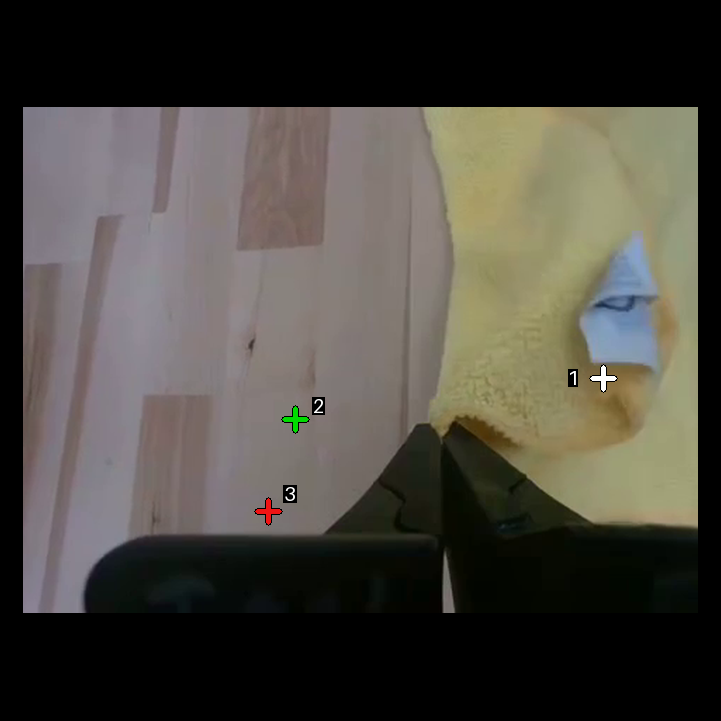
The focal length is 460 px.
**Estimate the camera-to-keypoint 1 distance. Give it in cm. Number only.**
15.2

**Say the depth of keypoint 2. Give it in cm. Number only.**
21.1

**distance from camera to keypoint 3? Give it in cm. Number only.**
20.6

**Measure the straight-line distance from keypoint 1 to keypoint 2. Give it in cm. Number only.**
12.9

